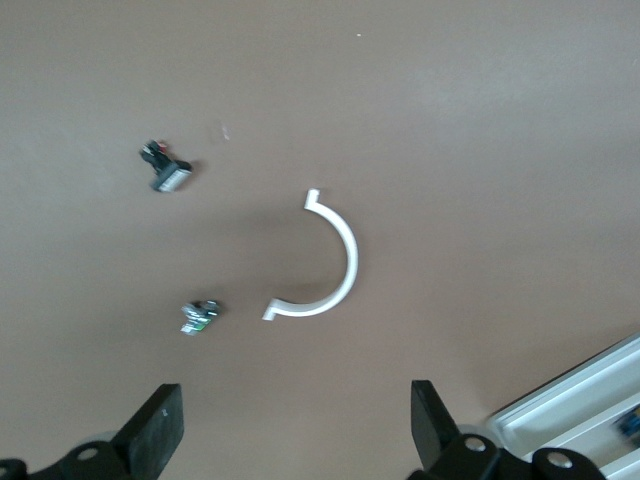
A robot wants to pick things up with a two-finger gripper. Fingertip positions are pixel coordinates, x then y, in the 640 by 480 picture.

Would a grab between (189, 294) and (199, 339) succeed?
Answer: Yes

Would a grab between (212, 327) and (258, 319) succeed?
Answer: No

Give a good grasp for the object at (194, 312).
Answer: [[182, 300], [212, 327]]

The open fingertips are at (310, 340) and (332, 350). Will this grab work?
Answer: No

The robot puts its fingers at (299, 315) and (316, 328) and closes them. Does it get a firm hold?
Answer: No

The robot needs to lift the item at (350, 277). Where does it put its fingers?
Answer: [[337, 274], [360, 283]]

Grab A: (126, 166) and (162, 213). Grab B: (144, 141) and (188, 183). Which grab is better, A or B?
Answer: B

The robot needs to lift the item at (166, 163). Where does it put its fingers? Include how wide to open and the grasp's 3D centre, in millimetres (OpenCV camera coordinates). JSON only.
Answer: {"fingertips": [[148, 192], [191, 151]], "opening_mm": 86, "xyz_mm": [-207, -97, 521]}

